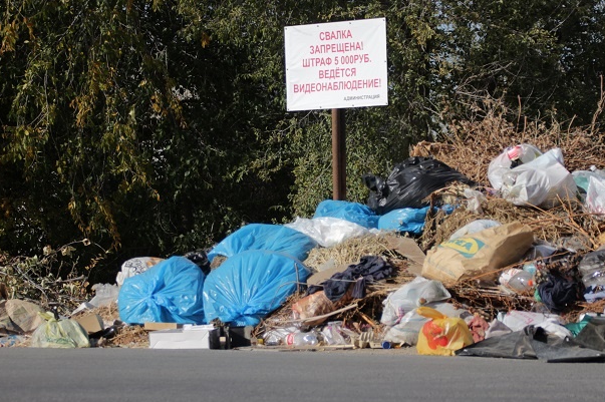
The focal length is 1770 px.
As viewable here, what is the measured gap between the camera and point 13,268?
63.1 feet

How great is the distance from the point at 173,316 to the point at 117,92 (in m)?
7.82

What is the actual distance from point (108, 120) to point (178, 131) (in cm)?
330

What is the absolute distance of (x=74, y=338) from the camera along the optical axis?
45.7 feet

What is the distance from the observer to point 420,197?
17854 millimetres

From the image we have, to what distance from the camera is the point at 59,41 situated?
22.8m

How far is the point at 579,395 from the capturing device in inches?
330

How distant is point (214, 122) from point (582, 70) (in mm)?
6259

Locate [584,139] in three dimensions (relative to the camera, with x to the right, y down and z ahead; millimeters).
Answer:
(3167, -687, 19872)

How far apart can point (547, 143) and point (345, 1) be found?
5.61m

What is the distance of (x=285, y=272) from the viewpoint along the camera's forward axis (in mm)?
15239

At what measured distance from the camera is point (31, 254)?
86.1ft

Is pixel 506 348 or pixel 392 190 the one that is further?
pixel 392 190

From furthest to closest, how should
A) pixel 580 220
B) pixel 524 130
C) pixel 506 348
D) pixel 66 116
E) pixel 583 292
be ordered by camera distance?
pixel 66 116, pixel 524 130, pixel 580 220, pixel 583 292, pixel 506 348

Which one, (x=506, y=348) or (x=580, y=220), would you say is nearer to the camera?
(x=506, y=348)

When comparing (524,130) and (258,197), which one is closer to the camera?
(524,130)

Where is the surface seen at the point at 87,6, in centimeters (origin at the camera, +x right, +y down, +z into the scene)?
(-276, -250, 2278)

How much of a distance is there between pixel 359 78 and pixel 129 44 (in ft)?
15.6

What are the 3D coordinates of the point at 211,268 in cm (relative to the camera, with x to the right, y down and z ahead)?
(-88, 65, 1706)

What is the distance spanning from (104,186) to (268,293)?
10.5 meters

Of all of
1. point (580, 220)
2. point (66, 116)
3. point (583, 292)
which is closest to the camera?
point (583, 292)

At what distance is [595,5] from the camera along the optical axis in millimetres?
27618

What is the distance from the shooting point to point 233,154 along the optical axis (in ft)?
86.1
